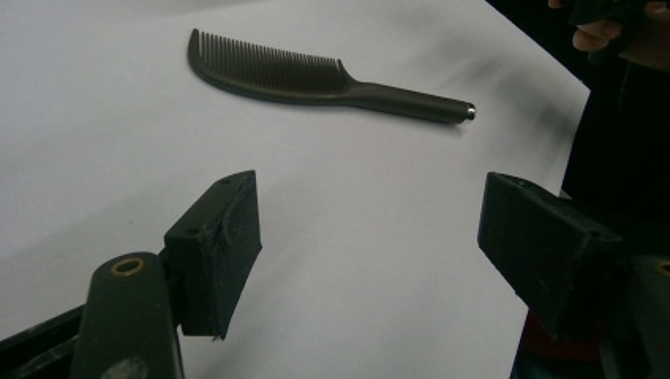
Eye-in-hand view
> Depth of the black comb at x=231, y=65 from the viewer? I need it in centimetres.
21.4cm
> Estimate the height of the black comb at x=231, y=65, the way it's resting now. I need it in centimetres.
1.9cm
